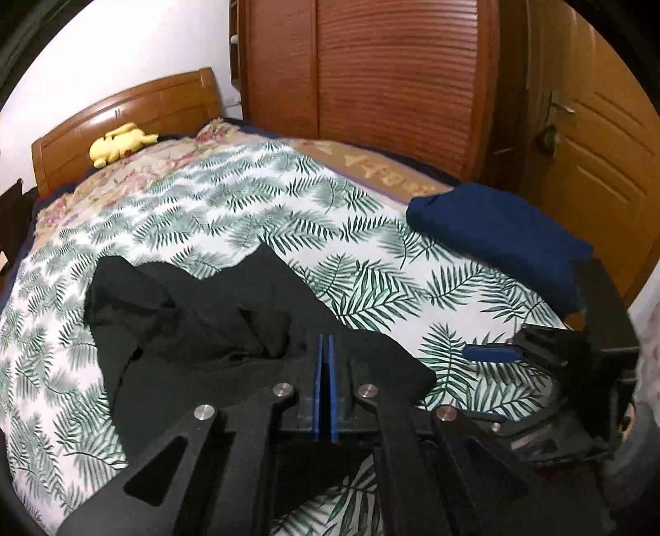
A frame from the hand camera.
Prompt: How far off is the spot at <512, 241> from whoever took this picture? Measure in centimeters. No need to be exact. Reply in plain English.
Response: The spot at <512, 241> sits about 31 cm away.

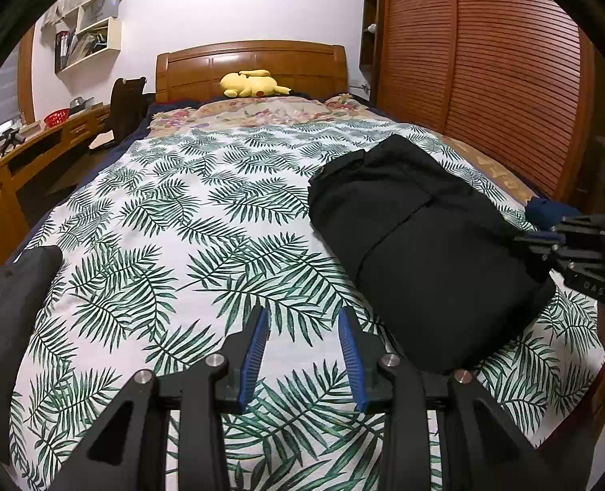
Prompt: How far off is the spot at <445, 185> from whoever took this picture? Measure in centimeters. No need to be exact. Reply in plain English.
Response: The spot at <445, 185> sits about 21 cm away.

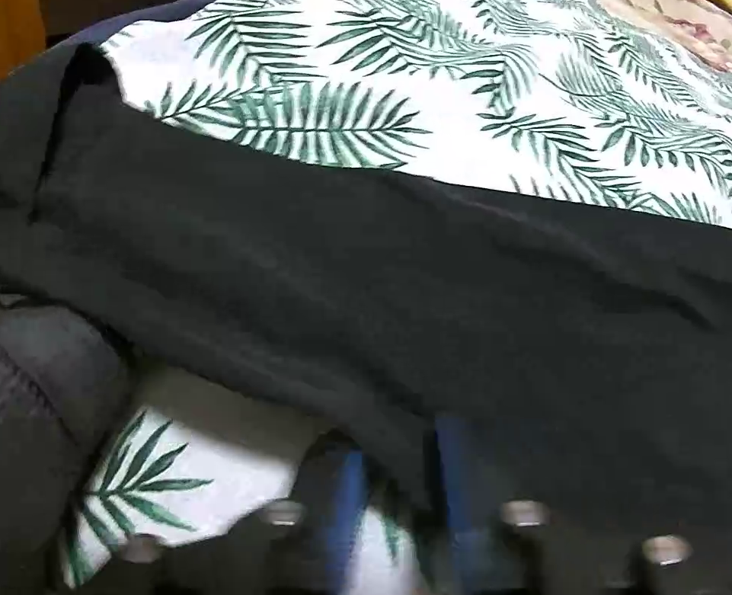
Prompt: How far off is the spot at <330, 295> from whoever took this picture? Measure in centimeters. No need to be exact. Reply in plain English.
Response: The spot at <330, 295> sits about 12 cm away.

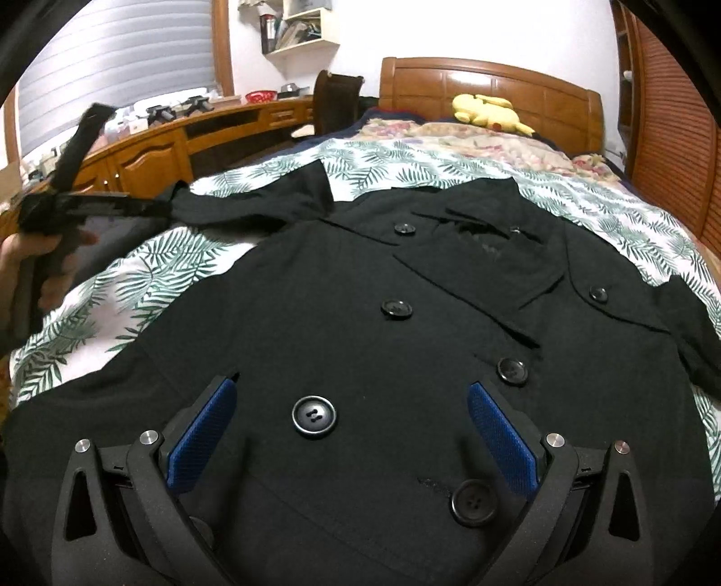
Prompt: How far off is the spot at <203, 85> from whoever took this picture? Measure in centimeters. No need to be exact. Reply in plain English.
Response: The spot at <203, 85> sits about 120 cm away.

